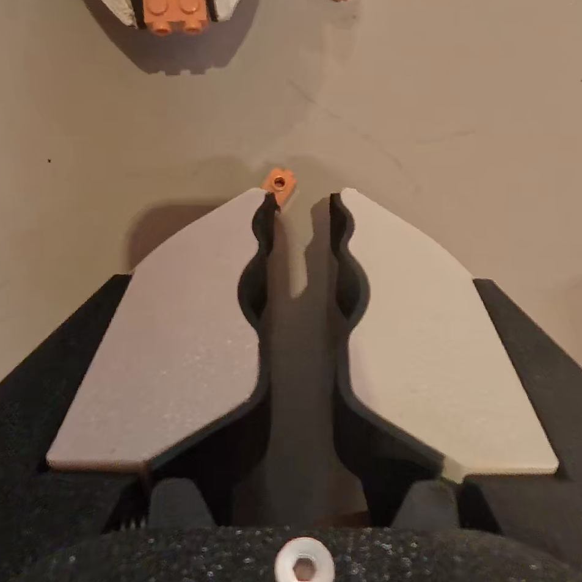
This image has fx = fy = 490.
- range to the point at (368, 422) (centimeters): 7.1
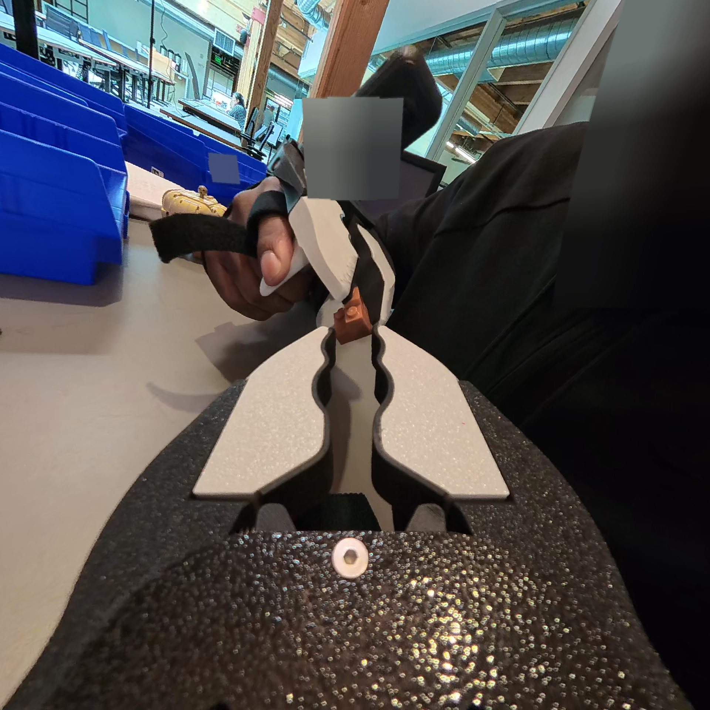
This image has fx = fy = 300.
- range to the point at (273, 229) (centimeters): 15.3
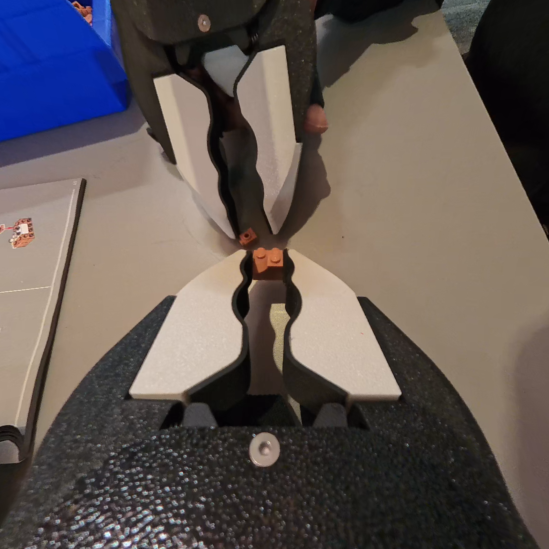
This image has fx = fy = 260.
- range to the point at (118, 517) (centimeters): 4.0
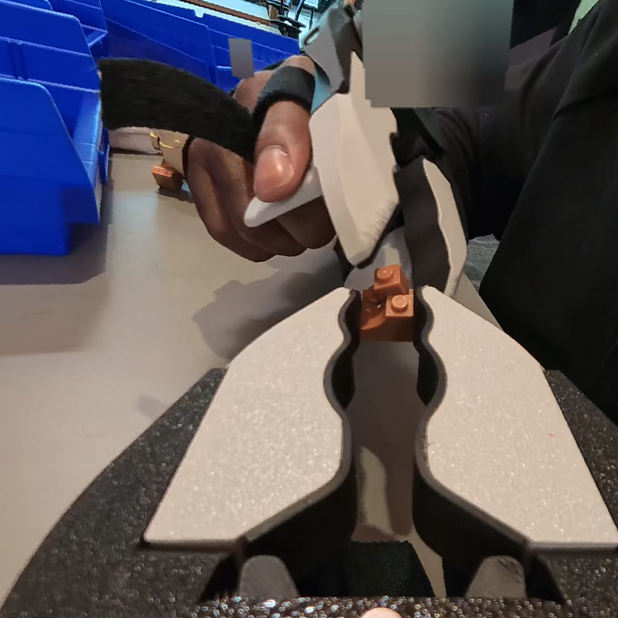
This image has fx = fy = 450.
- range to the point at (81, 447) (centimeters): 20.5
